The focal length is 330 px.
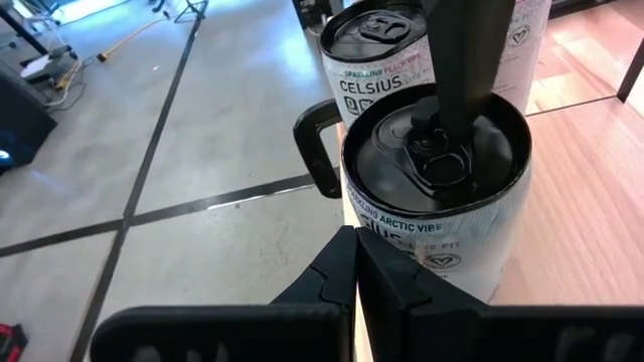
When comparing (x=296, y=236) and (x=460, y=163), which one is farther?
(x=296, y=236)

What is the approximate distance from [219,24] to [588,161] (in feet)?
10.907

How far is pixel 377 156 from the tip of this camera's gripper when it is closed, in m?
0.030

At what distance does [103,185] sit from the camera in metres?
1.933

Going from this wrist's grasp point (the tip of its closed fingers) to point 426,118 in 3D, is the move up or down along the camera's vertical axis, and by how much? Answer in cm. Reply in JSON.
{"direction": "up", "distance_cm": 4.0}

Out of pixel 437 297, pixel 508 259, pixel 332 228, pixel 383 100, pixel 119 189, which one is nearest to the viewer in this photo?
pixel 437 297

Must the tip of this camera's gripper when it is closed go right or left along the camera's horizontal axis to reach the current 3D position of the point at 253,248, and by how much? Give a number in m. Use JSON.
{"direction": "left", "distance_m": 0.305}

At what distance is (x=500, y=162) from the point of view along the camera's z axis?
0.321 ft

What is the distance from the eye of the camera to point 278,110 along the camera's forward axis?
188.6 cm

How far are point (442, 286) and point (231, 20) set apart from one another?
341.1 centimetres

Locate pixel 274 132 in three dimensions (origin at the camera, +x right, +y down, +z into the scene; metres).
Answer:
(-0.276, -0.284, 1.772)

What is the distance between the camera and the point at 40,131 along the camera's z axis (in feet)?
8.418

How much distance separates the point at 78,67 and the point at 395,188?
166.60 inches

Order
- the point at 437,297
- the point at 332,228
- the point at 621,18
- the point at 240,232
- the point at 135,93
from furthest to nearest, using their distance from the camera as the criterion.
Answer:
the point at 135,93 → the point at 240,232 → the point at 332,228 → the point at 621,18 → the point at 437,297

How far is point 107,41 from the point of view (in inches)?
137.25

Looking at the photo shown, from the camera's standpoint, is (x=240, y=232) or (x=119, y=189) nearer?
(x=240, y=232)

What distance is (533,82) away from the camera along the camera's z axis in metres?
0.375

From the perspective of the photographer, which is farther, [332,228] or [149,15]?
[149,15]

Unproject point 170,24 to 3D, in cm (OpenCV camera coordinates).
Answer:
(-163.1, -169.1, 340.7)

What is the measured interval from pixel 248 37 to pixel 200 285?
209.5cm

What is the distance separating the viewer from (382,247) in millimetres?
86

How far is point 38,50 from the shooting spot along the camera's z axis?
3211 millimetres

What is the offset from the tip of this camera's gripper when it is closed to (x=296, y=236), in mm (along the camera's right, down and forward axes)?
(-126, 192, 1208)

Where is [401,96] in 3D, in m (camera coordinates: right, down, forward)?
(0.028, -0.032, 0.118)

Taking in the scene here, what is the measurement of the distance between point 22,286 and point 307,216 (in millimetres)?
1485

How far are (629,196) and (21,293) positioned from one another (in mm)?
2214

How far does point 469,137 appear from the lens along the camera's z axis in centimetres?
10.2
